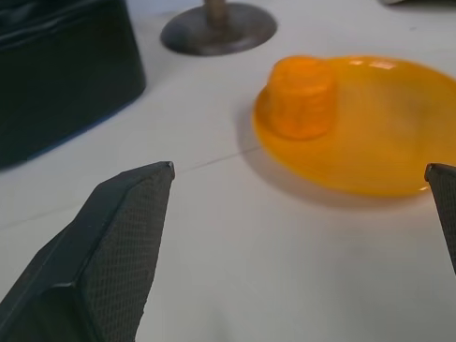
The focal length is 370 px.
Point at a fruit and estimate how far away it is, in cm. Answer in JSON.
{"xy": [302, 95], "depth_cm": 28.4}
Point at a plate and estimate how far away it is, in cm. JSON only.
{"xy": [408, 130], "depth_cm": 30.8}
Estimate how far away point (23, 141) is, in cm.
31.1
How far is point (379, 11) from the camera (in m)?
0.515
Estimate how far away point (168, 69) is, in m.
0.428
